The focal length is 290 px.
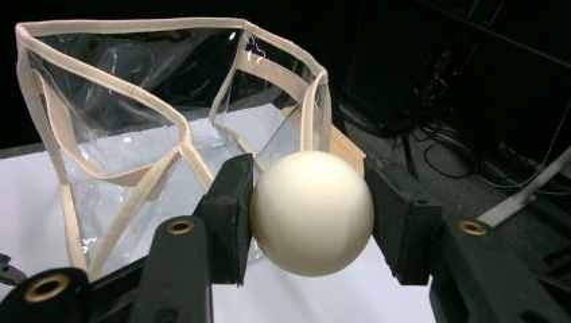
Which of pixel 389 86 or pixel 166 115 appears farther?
pixel 389 86

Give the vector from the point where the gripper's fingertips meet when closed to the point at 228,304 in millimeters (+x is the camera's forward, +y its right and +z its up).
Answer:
(181, -66, -138)

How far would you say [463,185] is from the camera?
4.747 feet

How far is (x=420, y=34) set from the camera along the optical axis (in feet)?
4.18

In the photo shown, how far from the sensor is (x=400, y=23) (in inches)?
51.19

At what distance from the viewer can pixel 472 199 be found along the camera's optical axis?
137.8 cm

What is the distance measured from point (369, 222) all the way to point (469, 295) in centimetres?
3.6

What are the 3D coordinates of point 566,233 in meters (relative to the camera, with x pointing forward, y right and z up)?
(1.299, 1.254, -0.324)

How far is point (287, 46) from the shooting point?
1.103ft

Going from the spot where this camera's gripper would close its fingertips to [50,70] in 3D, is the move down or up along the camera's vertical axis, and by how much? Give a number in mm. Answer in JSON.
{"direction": "up", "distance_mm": 79}

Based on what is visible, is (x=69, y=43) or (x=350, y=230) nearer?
(x=350, y=230)

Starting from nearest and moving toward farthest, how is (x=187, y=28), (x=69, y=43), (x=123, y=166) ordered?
(x=69, y=43) < (x=187, y=28) < (x=123, y=166)

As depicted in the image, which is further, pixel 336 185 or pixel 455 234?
pixel 336 185

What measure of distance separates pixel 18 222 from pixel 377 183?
405mm

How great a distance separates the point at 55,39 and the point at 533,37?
69.82 inches

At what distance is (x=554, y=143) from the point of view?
4.357ft

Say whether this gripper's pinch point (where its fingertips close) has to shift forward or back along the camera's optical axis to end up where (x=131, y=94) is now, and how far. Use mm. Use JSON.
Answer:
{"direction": "forward", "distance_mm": 118}

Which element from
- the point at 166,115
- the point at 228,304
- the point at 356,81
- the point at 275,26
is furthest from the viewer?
the point at 356,81

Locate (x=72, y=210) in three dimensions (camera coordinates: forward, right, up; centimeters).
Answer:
(33.8, -24.8, -5.8)

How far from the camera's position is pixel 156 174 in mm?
194

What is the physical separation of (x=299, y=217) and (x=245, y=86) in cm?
36.0

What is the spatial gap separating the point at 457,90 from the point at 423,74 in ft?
1.05

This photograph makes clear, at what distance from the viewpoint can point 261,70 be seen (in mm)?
378

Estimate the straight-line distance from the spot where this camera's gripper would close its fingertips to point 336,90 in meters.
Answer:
1.51

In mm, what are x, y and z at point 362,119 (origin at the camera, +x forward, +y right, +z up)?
(1694, 451, 242)

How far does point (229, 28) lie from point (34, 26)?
188 millimetres

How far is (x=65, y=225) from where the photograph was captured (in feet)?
1.08
